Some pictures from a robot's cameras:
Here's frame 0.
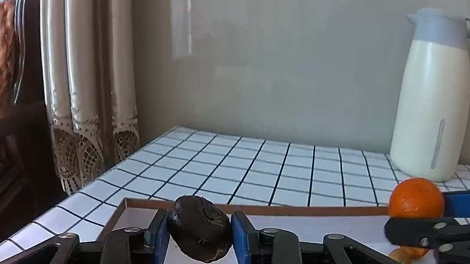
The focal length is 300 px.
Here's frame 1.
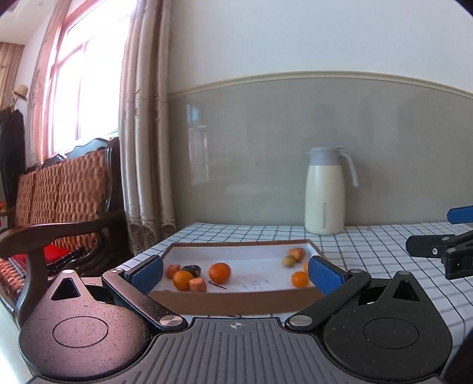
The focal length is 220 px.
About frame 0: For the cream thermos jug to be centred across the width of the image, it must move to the left.
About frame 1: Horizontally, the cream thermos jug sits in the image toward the right.
